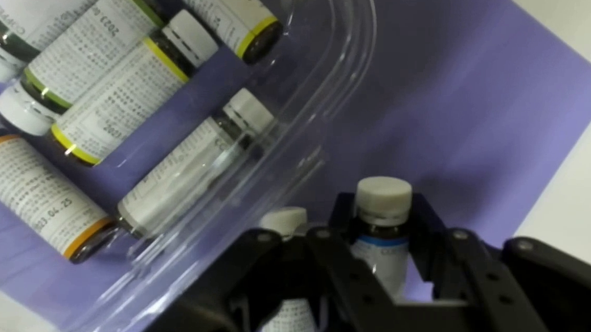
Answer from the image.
Seen from the camera, the bottle located at <386, 258> lies at a depth of 15.0 cm.
The camera sees the spot at pixel <427, 21> at a depth of 18.1 cm.
Straight-line distance, the bottle located at <386, 258> to the spot at pixel <444, 75>: 9.3 cm.
The camera sees the spot at pixel <561, 159> at a depth of 18.5 cm.
Measured point to point, the spot at pixel <148, 160> and the spot at pixel <518, 321> are 15.2 cm apart.
Seen from the camera, the spot at pixel <444, 75> lies at a depth of 18.2 cm.
From the camera's viewpoint, the closer of the spot at pixel <484, 140> and the spot at pixel <518, 321> is the spot at pixel <518, 321>.
